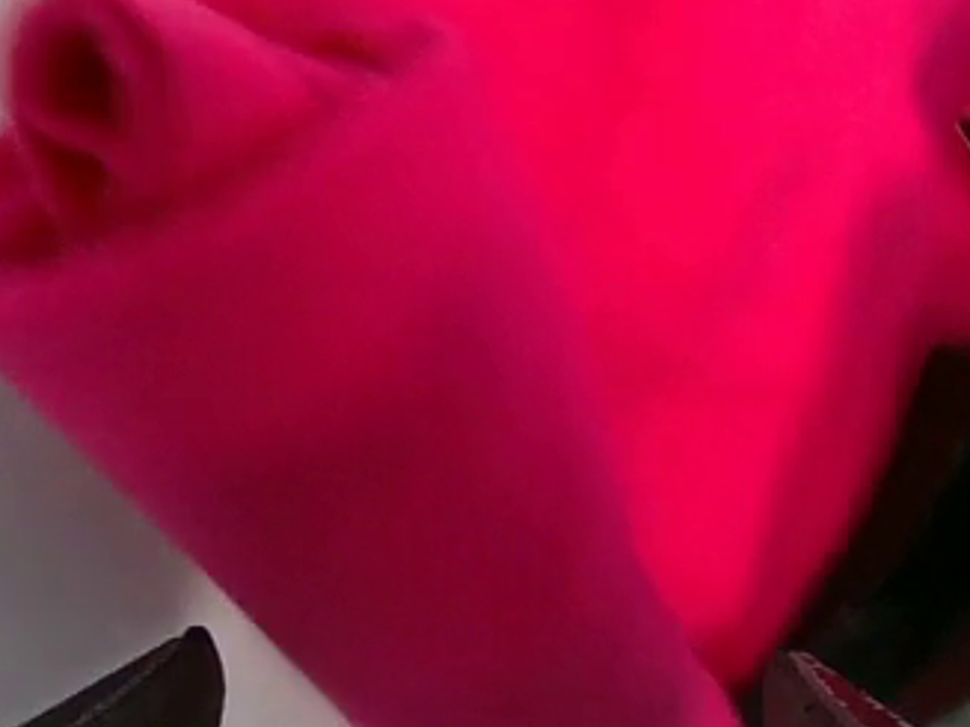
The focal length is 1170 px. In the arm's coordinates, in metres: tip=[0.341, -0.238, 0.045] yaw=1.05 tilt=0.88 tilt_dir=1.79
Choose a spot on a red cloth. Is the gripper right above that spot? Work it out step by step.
Red cloth: at (490, 244)
Going straight down, the gripper lands at: (489, 673)
Offset right in the picture ≈ -0.002 m
Offset up in the picture ≈ 0.054 m
Picture right, in the arm's axes = (cos(yaw), sin(yaw)) = (cos(1.05), sin(1.05)) = (0.498, 0.867)
Picture up, in the arm's axes = (-sin(yaw), cos(yaw)) = (-0.867, 0.498)
Move = offset right × picture right + offset up × picture up = -0.002 × (0.498, 0.867) + 0.054 × (-0.867, 0.498) = (-0.048, 0.025) m
Target = tip + move = (0.341, -0.238) + (-0.048, 0.025) = (0.293, -0.213) m
Length of the move = √((-0.048)² + 0.025²) = 0.054 m
Lined up (within 0.02 m)? 0.054 ≥ 0.02, so no
